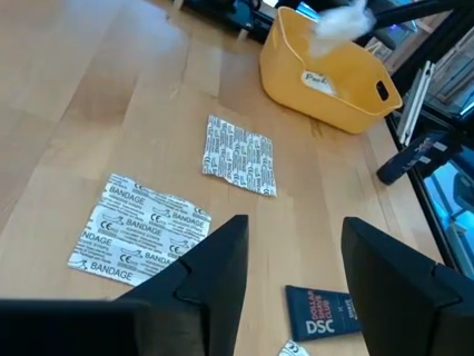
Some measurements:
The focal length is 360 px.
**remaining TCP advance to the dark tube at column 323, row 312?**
148 millimetres forward.

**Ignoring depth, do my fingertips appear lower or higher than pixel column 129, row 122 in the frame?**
In the frame, the fingertips appear lower than pixel column 129, row 122.

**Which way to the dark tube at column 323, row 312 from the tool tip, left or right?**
Right, I think.

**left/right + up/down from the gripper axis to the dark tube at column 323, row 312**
Move 42 millimetres right and 163 millimetres down.

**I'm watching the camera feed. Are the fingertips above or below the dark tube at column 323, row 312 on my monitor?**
The fingertips appear above the dark tube at column 323, row 312 in the 2D image.

